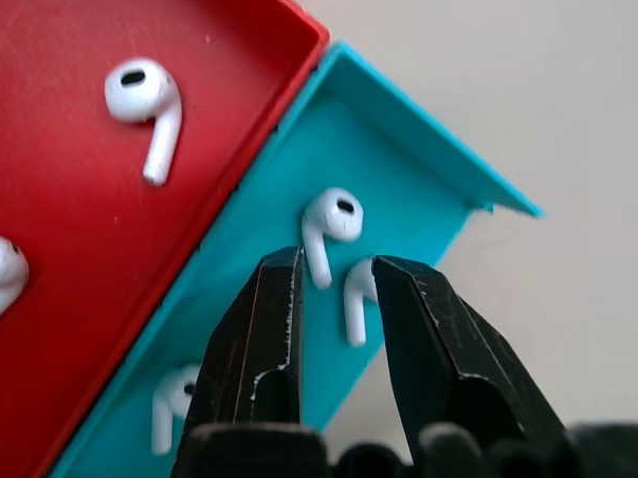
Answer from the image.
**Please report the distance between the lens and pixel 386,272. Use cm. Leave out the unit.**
9.2

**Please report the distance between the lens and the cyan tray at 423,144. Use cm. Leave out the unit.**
12.5

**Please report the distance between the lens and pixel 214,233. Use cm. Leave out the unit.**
10.8

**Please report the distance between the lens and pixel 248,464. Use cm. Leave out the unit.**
4.6

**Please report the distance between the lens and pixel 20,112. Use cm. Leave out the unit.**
11.4

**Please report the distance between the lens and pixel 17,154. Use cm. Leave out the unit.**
11.5

